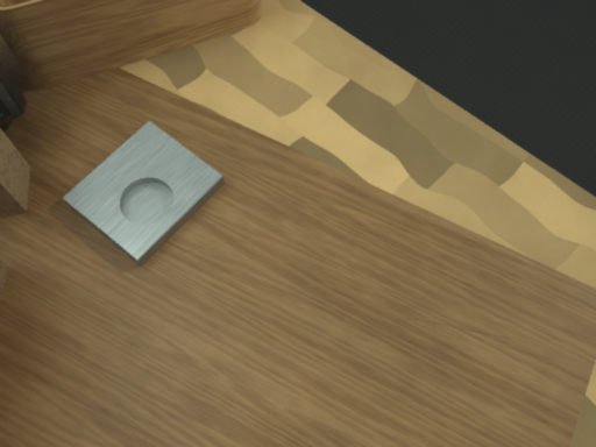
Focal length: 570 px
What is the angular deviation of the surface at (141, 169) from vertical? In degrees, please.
90

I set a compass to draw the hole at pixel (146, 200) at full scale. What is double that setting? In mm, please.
26

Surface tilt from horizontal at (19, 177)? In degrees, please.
90

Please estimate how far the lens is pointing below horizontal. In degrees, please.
65

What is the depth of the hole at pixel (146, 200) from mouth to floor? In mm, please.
5

